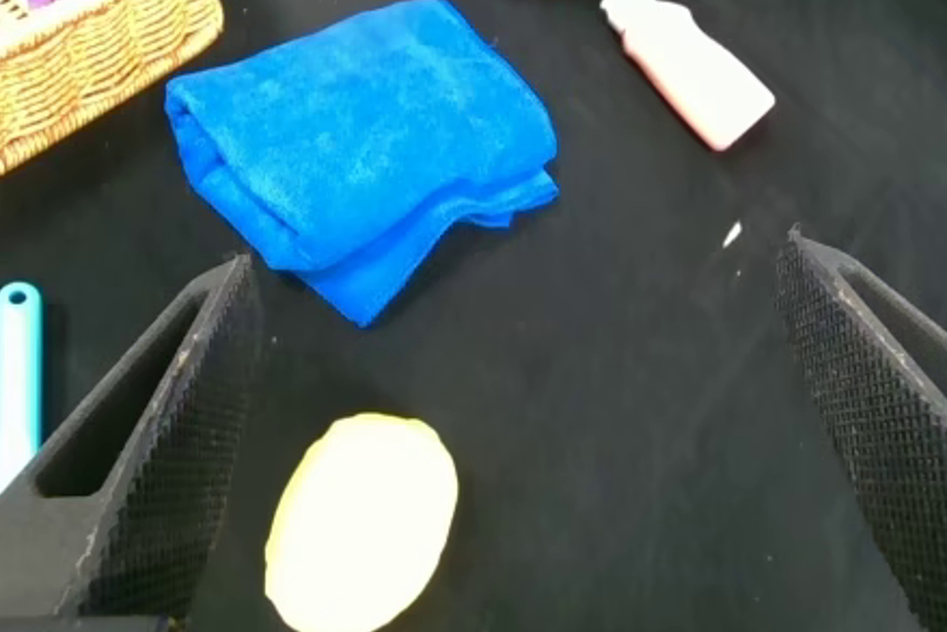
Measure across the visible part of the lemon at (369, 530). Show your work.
Physical size: about 5.8 cm
Endpoints: (279, 503), (441, 552)
Apparent size = sqrt((441 - 279)^2 + (552 - 503)^2) = 169 px
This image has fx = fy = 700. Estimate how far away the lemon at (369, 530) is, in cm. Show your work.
Distance from the camera = focal length * physical size / apparent size = 700 * 5.8 / 169 = 24.0 cm
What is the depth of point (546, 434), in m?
0.309
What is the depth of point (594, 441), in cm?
31.5
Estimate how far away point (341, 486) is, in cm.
23.7
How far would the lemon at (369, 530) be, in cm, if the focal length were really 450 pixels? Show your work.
Distance from the camera = focal length * physical size / apparent size = 450 * 5.8 / 169 = 15.4 cm
